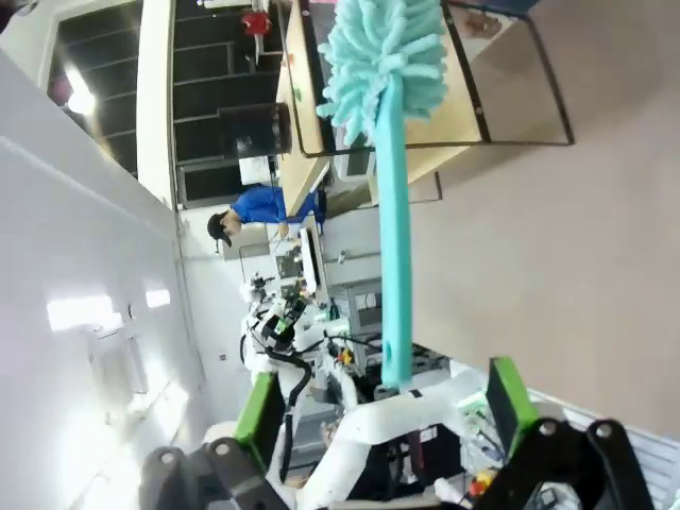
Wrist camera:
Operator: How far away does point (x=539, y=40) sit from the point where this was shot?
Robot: 42.3 centimetres.
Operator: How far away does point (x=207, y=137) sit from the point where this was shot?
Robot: 632.4 centimetres.
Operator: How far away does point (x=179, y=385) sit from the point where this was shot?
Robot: 466.8 centimetres.
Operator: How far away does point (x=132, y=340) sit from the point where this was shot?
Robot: 345.2 centimetres.
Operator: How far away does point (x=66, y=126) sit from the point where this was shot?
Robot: 243.9 centimetres.
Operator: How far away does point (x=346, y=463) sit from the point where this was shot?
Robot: 89.4 centimetres.
